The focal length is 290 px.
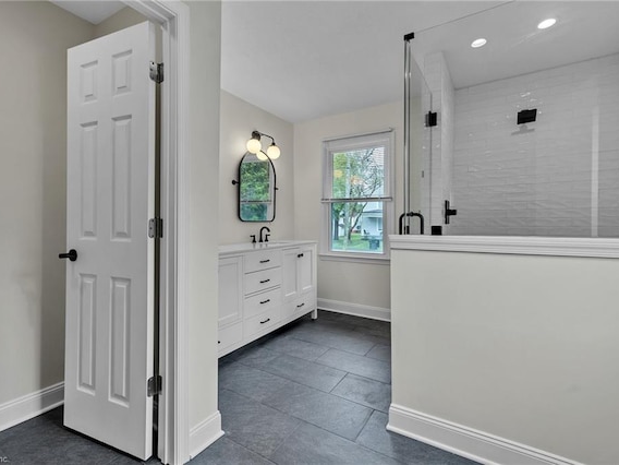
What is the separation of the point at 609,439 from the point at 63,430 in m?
2.57

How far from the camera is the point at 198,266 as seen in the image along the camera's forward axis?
1.45 meters

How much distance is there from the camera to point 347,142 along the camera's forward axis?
364cm

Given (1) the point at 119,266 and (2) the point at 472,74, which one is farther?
(2) the point at 472,74

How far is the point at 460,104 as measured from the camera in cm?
232

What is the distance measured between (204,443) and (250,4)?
8.23 ft

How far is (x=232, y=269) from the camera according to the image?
91.9 inches

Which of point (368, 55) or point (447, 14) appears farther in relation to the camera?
point (368, 55)

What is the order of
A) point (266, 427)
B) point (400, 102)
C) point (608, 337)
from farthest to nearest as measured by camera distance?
point (400, 102), point (266, 427), point (608, 337)

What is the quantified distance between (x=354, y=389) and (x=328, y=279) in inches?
76.0

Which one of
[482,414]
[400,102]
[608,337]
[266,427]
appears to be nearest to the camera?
[608,337]

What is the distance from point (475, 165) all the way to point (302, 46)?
5.51 feet

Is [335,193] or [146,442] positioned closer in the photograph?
[146,442]

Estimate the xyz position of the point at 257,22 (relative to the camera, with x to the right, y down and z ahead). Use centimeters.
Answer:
(-35, -143, 198)

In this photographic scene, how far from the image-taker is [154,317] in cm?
139

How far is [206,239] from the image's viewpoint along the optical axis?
1487 millimetres

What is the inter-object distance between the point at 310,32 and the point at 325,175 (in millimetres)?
1876

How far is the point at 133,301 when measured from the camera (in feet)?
4.53

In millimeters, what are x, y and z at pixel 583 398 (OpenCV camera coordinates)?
(1139, 690, 1154)

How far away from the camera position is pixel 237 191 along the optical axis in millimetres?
3179

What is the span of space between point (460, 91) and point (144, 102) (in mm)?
2260

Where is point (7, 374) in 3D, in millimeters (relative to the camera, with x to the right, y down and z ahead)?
(-1669, 787, 1654)

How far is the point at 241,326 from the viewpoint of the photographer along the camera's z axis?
2.41 m
